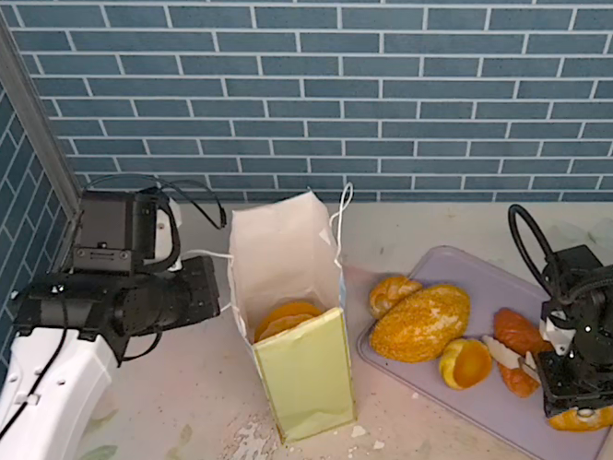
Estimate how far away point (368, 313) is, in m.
1.07
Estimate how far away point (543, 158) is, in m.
1.21
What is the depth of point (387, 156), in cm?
121.1
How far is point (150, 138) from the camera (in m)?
1.18
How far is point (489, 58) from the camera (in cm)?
105.6
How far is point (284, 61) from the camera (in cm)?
105.8
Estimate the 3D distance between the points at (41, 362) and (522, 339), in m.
0.69
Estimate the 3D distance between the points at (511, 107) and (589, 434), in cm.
53.5
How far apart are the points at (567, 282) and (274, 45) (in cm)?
57.9
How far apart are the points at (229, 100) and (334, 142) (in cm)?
18.9
